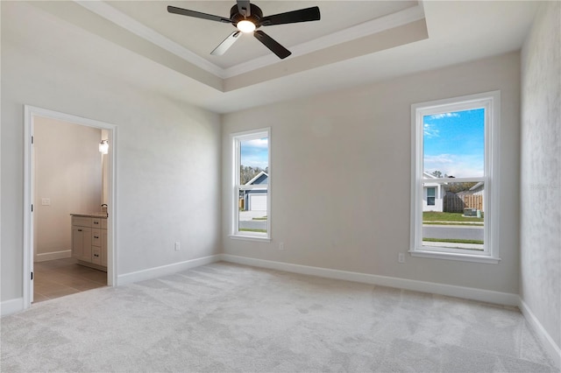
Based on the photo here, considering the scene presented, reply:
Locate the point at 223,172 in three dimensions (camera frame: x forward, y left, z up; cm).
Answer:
(564, 110, 26)

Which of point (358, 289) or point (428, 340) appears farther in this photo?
point (358, 289)

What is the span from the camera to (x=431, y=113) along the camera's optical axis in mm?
3787

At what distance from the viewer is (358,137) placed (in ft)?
13.7

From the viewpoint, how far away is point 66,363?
81.7 inches

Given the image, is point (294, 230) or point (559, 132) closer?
point (559, 132)

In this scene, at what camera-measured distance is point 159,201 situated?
450 cm

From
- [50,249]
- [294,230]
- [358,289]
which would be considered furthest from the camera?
[50,249]

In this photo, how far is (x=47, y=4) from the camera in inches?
99.3

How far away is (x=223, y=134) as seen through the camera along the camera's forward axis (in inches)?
221

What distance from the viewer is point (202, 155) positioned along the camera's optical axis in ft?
17.2

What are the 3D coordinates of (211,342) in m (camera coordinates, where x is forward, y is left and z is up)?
(2.37, 0.56, -1.26)

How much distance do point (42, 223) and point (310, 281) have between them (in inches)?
201

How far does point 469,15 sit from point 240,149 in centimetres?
395

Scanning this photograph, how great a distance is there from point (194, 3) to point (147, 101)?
1.87 m

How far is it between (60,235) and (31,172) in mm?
3267

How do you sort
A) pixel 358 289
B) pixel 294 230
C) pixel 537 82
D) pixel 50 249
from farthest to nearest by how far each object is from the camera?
pixel 50 249 > pixel 294 230 > pixel 358 289 > pixel 537 82

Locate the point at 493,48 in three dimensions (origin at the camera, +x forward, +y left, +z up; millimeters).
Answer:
(3143, -2275, 1478)

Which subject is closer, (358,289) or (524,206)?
(524,206)

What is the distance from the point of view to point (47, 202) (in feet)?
18.4

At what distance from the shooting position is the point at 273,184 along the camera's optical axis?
5004 mm

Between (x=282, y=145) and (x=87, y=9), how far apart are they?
299cm

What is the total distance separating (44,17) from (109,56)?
2.35 feet
